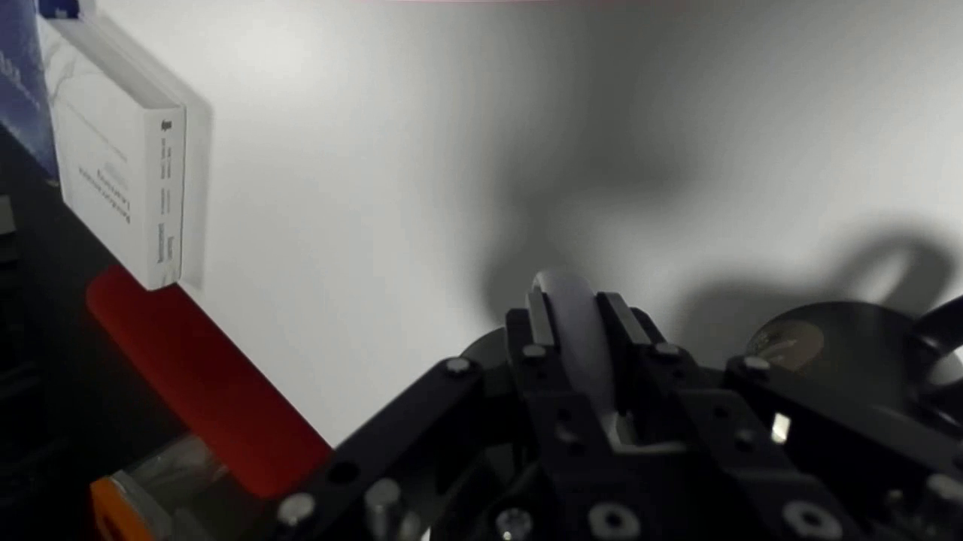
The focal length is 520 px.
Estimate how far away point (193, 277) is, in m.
0.60
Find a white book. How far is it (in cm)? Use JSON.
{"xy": [115, 110], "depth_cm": 48.4}
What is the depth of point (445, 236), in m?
0.36
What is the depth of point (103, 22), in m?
0.51
